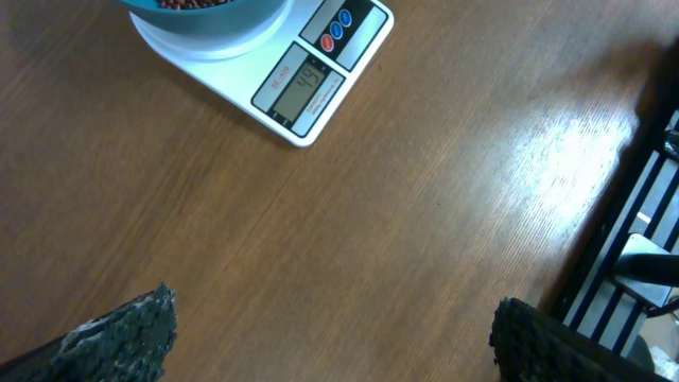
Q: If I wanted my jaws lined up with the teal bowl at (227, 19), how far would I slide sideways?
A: Left by 3 inches.
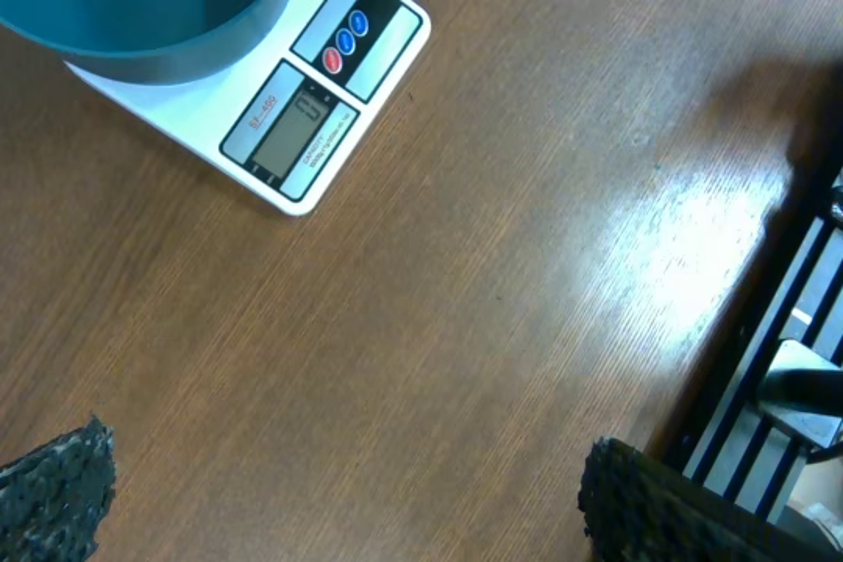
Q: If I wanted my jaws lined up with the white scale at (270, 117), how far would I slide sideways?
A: Left by 2 inches.
